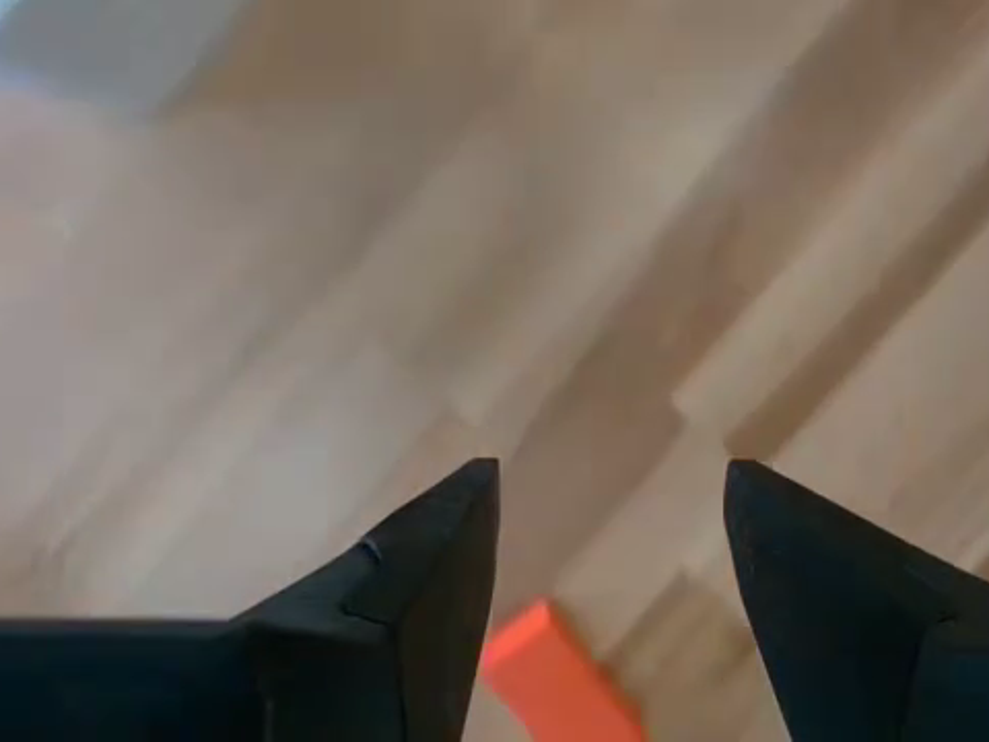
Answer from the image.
To center on the red block at (559,670), the arm must translate left.
Measured along the approach axis, the fingertips are short of the red block at (559,670) by 7.5 centimetres.
